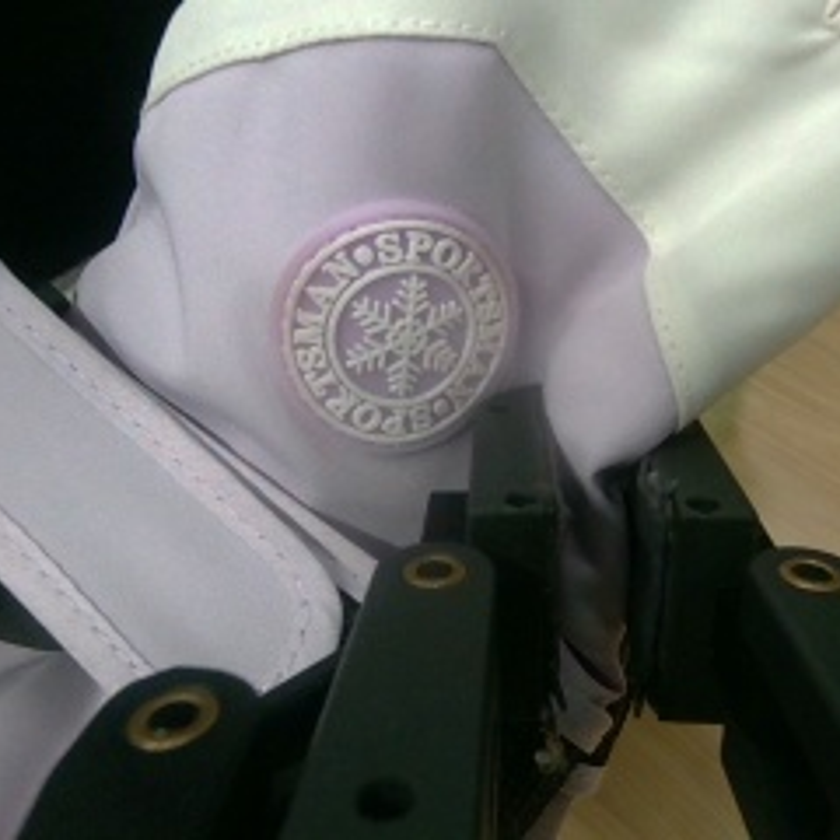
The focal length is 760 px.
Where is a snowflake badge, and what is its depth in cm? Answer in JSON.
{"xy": [397, 313], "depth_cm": 8.9}
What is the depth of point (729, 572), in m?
0.08
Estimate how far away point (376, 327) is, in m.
0.09
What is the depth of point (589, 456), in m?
0.09
